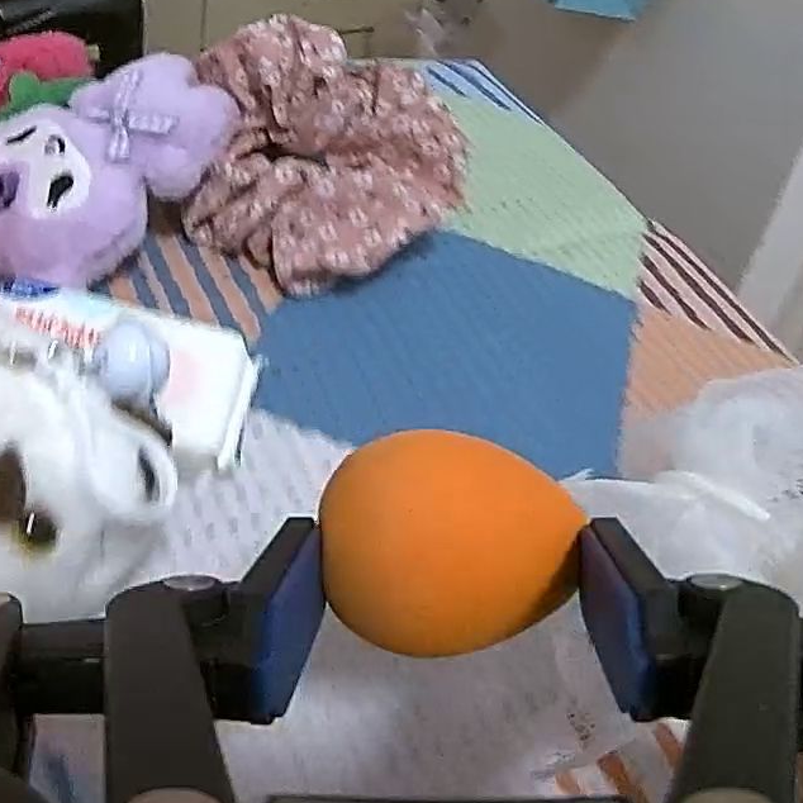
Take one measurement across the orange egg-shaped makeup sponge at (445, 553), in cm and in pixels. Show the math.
Actual size: about 3.7 cm
Opposite edges: (426, 656), (467, 435)
Apparent size = sqrt((467 - 426)^2 + (656 - 435)^2) = 225 px
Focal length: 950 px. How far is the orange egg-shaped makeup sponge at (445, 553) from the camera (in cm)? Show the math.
Depth = focal length * actual size / apparent size = 950 * 3.7 / 225 = 15.6 cm
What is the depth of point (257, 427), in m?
0.273
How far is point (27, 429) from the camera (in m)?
0.181
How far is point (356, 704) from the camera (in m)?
0.213
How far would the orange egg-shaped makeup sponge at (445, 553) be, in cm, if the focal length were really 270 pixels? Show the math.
Depth = focal length * actual size / apparent size = 270 * 3.7 / 225 = 4.4 cm
